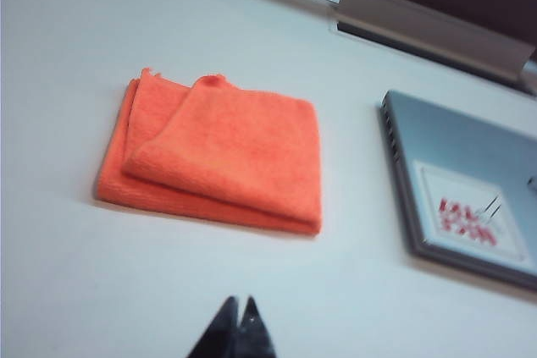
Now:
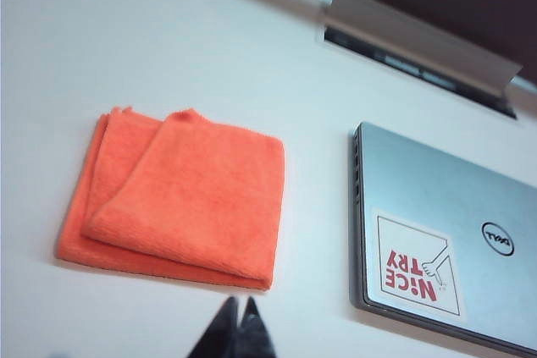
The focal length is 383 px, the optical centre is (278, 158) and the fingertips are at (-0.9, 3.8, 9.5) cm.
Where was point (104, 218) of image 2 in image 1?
[145, 152]
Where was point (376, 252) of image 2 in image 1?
[426, 200]
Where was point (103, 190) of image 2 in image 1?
[141, 137]
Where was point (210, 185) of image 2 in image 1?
[246, 138]
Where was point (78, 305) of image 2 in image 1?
[120, 241]
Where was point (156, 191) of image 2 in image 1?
[193, 140]
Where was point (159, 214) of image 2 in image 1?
[199, 159]
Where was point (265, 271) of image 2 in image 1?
[313, 212]
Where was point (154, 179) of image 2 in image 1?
[190, 131]
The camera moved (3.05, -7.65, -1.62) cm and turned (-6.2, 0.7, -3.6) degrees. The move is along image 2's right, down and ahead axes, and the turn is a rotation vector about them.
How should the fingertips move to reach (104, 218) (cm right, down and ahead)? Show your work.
Same point in image 1: (145, 152)
Lens distortion: small
With the camera's turn undone = (145, 152) rotated by (6.2, -0.7, 3.6) degrees = (140, 102)
Shift in y = 102 - 218 = -116 px
Pixels from centre = 102 - 158 = -56 px
Depth = (focal length * move down - pixels from centre * move ahead) / shift = (383 * (-7.65) - (-56) * (-1.62)) / (-116) = (-2929.95 - 90.72) / (-116) = -3020.67 / (-116) = 26.0 cm
Right of the camera = (x - centre x) * depth / focal length = (104 - 278) * 26.0 / 383 = -11.8 cm
Down from the camera = (y - centre y) * depth / focal length = (218 - 158) * 26.0 / 383 = 4.1 cm
Offset = (right, down, depth) - fingertips = (-11.8, 4.1, 26.0) - (-0.9, 3.8, 9.5) = (-10.9, 0.3, 16.5) cm
Would closing now pinch that exact spot? no
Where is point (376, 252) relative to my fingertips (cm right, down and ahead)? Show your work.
Same point in image 1: (426, 200)
Lens distortion: small
With the camera's turn undone = (426, 200) rotated by (6.2, -0.7, 3.6) degrees = (418, 167)
Shift in y = 167 - 252 = -85 px
Pixels from centre = 167 - 158 = 9 px
Depth = (focal length * move down - pixels from centre * move ahead) / shift = (383 * (-7.65) - 9 * (-1.62)) / (-85) = (-2929.95 - (-14.58)) / (-85) = -2915.37 / (-85) = 34.3 cm
Right of the camera = (x - centre x) * depth / focal length = (376 - 278) * 34.3 / 383 = 8.8 cm
Down from the camera = (y - centre y) * depth / focal length = (252 - 158) * 34.3 / 383 = 8.4 cm
Offset = (right, down, depth) - fingertips = (8.8, 8.4, 34.3) - (-0.9, 3.8, 9.5) = (9.7, 4.6, 24.8) cm
Would closing now pinch that exact spot? no
